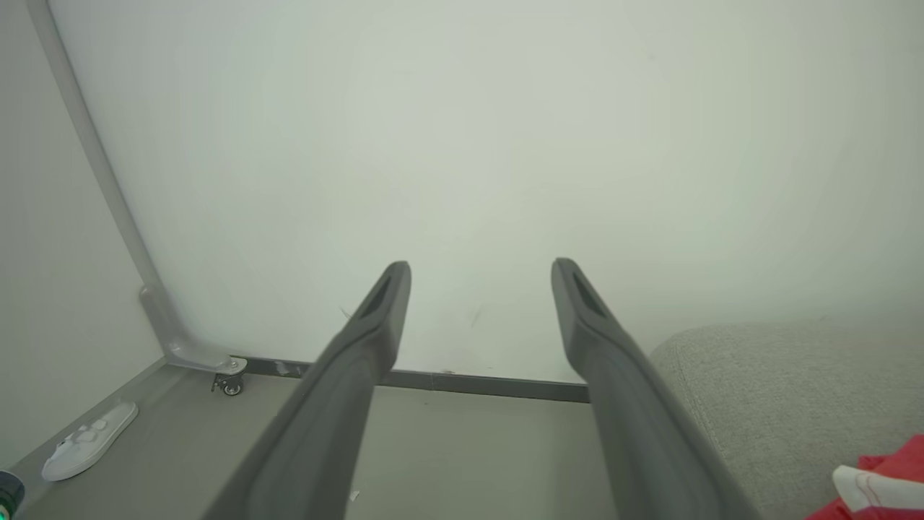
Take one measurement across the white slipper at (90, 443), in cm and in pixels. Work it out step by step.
Physical size ≈ 6.9 cm
Edge pixels: (79, 427), (101, 457)
Size in pixels = sqrt((101 - 79)^2 + (457 - 427)^2) = 37 px
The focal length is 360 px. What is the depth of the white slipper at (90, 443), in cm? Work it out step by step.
Depth = focal length * physical size / size in pixels = 360 * 6.9 / 37 = 67.1 cm
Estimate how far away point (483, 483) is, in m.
0.569
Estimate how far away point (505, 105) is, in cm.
48.3
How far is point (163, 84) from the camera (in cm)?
57.2
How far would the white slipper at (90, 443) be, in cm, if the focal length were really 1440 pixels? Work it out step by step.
Depth = focal length * physical size / size in pixels = 1440 * 6.9 / 37 = 268.5 cm
